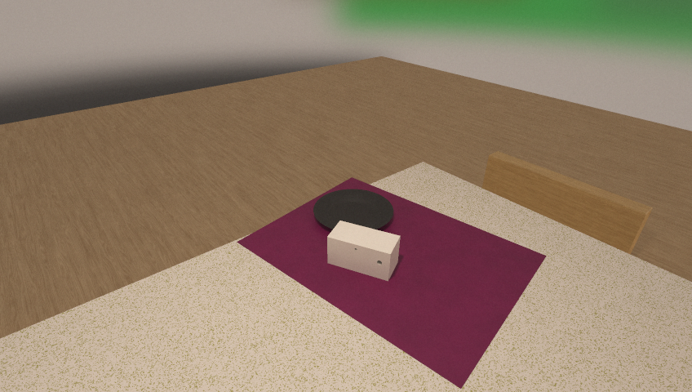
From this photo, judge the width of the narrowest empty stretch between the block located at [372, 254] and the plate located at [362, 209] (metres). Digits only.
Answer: 0.027
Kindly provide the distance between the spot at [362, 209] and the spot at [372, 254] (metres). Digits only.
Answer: 0.231
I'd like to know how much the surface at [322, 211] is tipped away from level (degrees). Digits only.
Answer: 17
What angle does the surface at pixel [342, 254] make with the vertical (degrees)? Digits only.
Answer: 0
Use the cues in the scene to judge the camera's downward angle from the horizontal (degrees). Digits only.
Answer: 31
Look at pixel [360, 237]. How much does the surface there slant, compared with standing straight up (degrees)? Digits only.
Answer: 90
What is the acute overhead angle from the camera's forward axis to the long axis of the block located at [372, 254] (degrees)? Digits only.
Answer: 67
